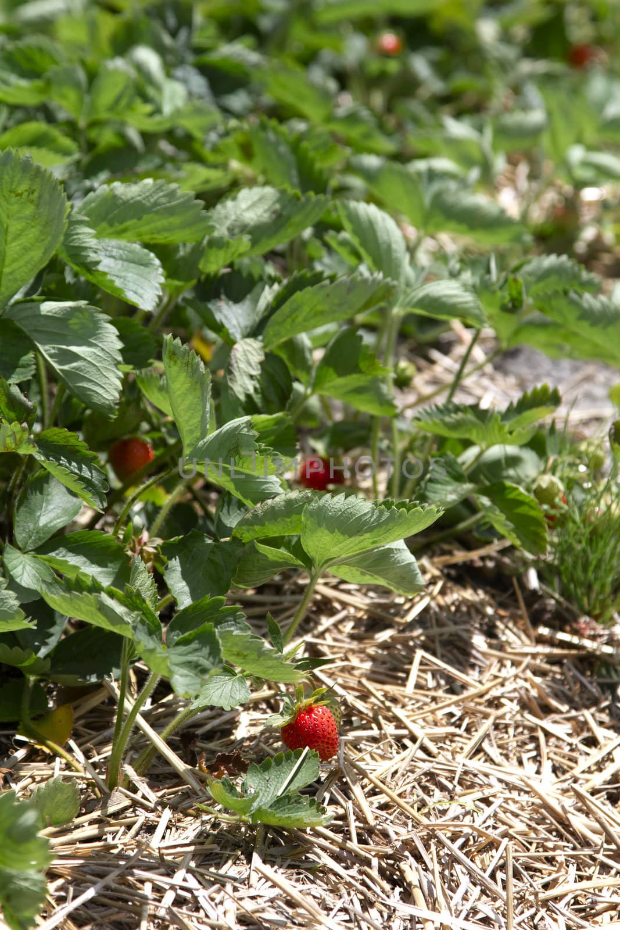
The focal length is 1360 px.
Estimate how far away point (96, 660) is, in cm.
71.6
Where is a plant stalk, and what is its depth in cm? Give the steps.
Position in the image: (127, 730)
Edge pixels: (108, 787), (153, 672)
Apparent size = sqrt((153 - 108)**2 + (787 - 672)**2) = 123 px
Actual size ~ 6.1 cm
Distance from the camera = focal length * actual size / apparent size = 1360 * 6.1 / 123 = 67.4 cm
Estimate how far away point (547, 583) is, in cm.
88.5
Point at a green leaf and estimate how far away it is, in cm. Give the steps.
Position in the image: (490, 419)
Edge pixels: (415, 425), (557, 407)
Apparent size = sqrt((557 - 415)**2 + (425 - 407)**2) = 143 px
Actual size ~ 8.3 cm
Distance from the camera = focal length * actual size / apparent size = 1360 * 8.3 / 143 = 78.9 cm
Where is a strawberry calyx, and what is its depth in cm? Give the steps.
Position in the image: (304, 704)
Edge pixels: (267, 721), (336, 698)
Apparent size = sqrt((336 - 267)**2 + (721 - 698)**2) = 73 px
Actual size ~ 3.7 cm
Distance from the camera = focal length * actual size / apparent size = 1360 * 3.7 / 73 = 68.9 cm
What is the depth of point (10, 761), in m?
0.702
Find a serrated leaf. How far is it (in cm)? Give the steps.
Position in the image: (359, 525)
Edge pixels: (301, 535), (441, 512)
Apparent size = sqrt((441 - 301)**2 + (535 - 512)**2) = 142 px
Actual size ~ 6.9 cm
Distance from the camera = focal length * actual size / apparent size = 1360 * 6.9 / 142 = 66.1 cm
